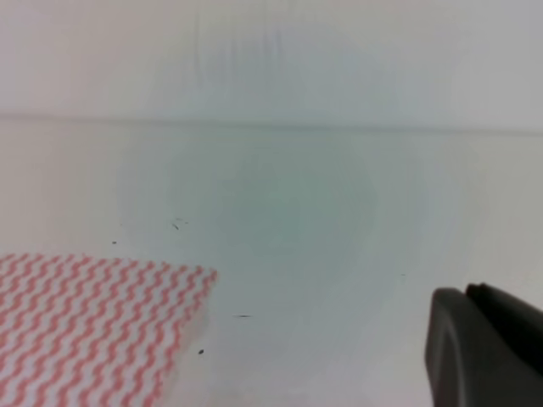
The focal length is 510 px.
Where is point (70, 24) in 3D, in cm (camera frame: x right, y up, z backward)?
(-24.7, 25.2, -67.3)

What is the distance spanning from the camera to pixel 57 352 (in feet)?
1.124

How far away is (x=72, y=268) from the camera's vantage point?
1.399ft

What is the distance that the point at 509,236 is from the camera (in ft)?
1.549

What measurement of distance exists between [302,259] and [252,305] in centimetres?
7.5

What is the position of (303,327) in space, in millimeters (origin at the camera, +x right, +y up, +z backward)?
(29, -77, -365)

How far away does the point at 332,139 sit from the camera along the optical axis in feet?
2.248

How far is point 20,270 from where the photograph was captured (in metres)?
0.425

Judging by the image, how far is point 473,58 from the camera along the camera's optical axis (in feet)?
2.092

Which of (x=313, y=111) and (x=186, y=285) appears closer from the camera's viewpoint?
(x=186, y=285)

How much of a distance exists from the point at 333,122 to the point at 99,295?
427 millimetres

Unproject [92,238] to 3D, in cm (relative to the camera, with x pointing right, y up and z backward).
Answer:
(-15.2, -1.8, -46.5)

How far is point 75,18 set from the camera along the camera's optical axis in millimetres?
668

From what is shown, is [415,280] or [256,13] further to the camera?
[256,13]

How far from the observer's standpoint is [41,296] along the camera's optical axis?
0.395 metres

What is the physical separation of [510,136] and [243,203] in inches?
15.62

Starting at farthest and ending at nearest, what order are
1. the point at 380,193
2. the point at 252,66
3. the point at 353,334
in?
the point at 252,66 → the point at 380,193 → the point at 353,334

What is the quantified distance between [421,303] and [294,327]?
0.099 m

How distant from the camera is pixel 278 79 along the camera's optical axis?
68.3 centimetres

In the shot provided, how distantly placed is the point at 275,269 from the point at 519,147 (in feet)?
1.358

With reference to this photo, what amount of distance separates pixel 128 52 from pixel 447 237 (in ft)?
1.543

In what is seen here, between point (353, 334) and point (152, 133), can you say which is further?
point (152, 133)

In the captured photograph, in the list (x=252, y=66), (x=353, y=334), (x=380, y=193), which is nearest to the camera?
(x=353, y=334)
